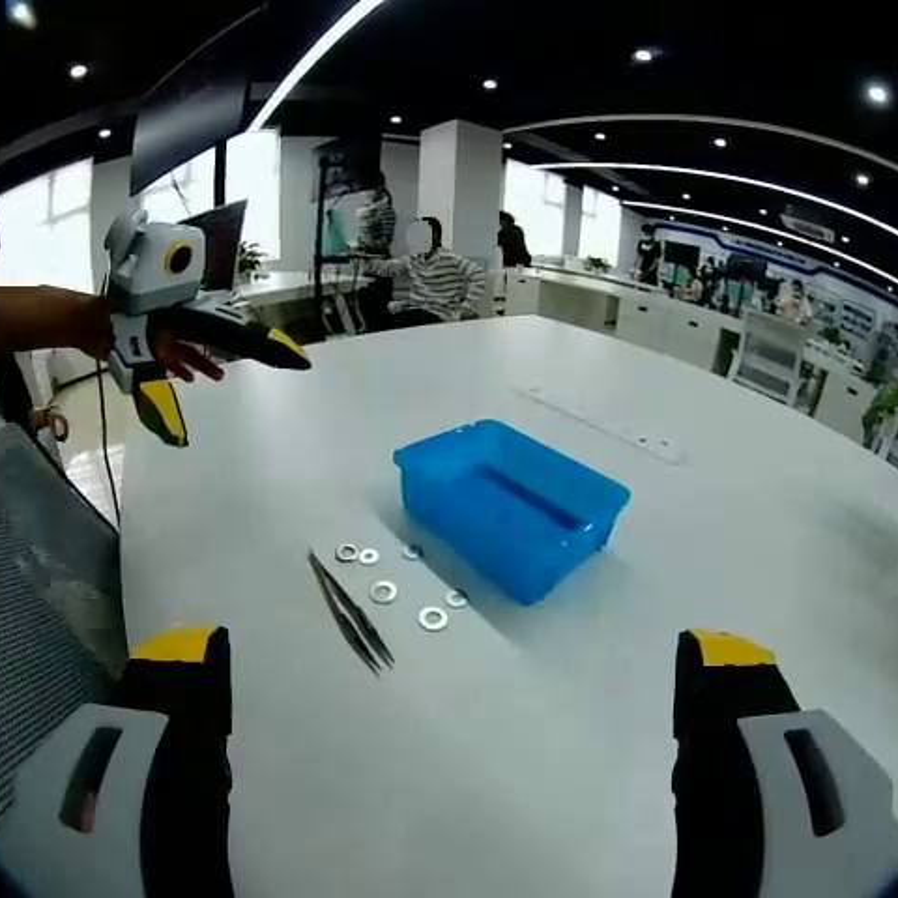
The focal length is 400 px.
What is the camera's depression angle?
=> 29 deg.
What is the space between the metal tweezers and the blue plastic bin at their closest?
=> 8.4 cm.
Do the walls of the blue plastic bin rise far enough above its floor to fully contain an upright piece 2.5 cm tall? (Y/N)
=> Y.
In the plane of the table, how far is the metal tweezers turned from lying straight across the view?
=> 55 deg.
